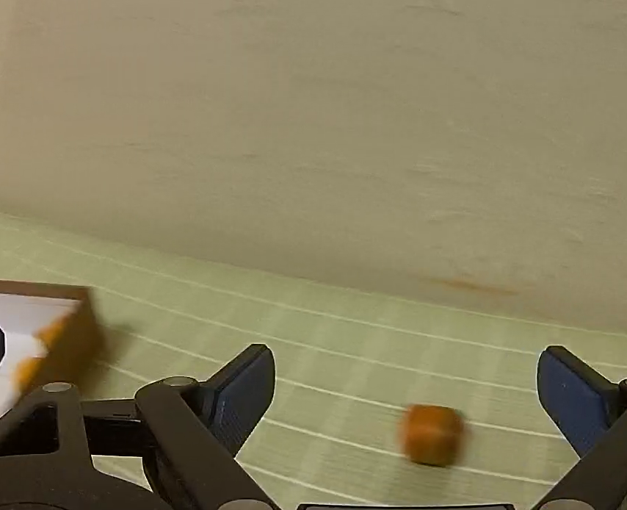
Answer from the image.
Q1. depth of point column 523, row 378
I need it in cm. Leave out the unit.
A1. 31.5

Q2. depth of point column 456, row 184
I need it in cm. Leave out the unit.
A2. 37.1

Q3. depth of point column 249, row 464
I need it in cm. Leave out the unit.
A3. 27.8

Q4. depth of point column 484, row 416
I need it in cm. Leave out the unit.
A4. 29.4

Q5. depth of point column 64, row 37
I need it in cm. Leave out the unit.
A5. 46.3

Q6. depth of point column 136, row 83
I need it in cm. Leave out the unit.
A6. 45.0

